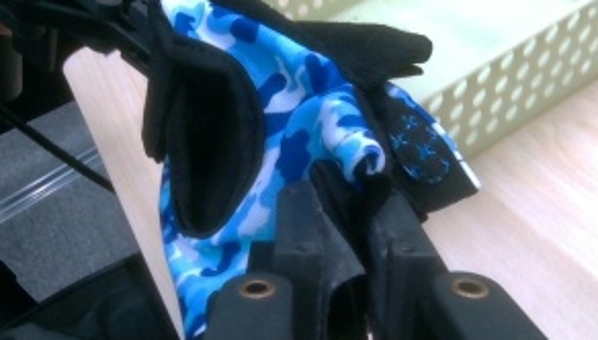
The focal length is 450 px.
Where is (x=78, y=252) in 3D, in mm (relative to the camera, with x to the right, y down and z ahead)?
(-551, 208, 1094)

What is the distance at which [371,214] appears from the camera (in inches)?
3.04

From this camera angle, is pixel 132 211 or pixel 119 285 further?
pixel 119 285

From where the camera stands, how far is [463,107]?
228mm

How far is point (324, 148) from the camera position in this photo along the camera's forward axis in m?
0.089

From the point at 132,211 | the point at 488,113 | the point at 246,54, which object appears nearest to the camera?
the point at 246,54

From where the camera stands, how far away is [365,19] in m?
0.383

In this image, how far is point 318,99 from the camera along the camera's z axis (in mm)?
95

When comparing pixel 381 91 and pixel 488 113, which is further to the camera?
pixel 488 113

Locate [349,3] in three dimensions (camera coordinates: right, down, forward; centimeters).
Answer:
(4.4, -14.6, 39.7)

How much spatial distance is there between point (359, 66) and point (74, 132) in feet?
4.817

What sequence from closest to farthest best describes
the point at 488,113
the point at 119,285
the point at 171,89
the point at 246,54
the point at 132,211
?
the point at 246,54 → the point at 171,89 → the point at 488,113 → the point at 132,211 → the point at 119,285

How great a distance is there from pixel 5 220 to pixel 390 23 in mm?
1255

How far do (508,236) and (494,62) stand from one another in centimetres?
9.2

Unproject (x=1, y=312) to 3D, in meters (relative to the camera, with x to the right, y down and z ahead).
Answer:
(-0.343, 0.164, 0.497)

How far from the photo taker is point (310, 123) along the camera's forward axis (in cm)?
9.4

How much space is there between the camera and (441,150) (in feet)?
0.314

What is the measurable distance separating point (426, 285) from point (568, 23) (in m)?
0.216

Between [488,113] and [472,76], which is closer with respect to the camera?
[472,76]

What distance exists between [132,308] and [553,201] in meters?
0.337

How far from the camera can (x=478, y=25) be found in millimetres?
349

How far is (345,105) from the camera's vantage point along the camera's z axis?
3.51 inches

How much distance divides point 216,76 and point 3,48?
14.0cm
